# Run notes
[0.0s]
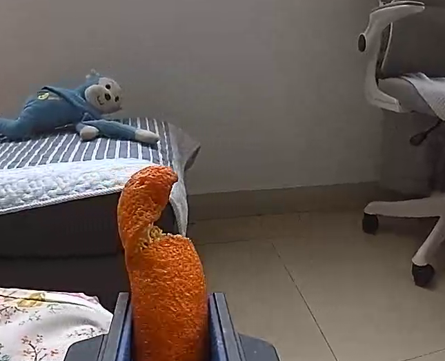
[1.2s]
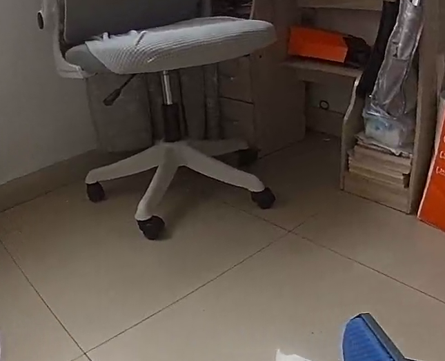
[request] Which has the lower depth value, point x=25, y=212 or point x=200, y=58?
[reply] Point x=200, y=58.
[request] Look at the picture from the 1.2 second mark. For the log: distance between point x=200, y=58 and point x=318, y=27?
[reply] Approx. 70.4 centimeters.
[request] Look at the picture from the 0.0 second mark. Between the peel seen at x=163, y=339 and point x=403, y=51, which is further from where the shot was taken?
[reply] Point x=403, y=51.
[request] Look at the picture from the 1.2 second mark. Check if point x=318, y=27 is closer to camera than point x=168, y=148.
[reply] No.
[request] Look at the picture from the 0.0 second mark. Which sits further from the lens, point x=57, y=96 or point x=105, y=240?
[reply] Point x=57, y=96.
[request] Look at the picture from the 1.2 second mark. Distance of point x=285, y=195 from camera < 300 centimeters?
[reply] Yes.
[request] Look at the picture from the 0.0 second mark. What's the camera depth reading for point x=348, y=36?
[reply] Approx. 129.1 centimeters.
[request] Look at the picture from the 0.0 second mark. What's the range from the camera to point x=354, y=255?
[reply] Approx. 116.3 centimeters.
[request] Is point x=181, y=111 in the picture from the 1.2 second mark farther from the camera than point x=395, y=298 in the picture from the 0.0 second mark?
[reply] Yes.
